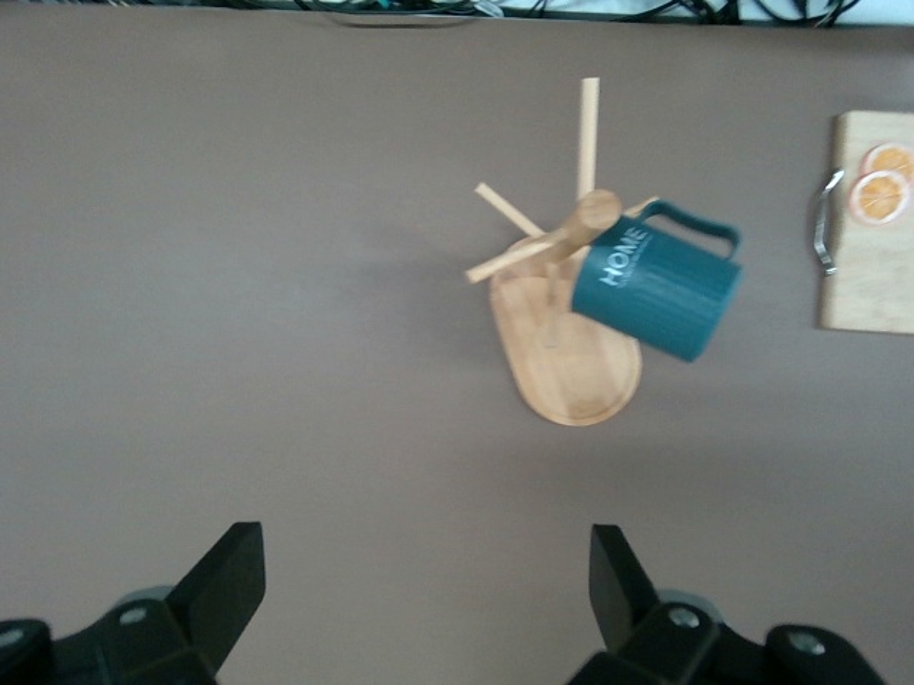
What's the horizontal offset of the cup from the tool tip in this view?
Around 13.6 centimetres right.

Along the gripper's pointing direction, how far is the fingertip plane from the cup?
21.5 centimetres ahead.

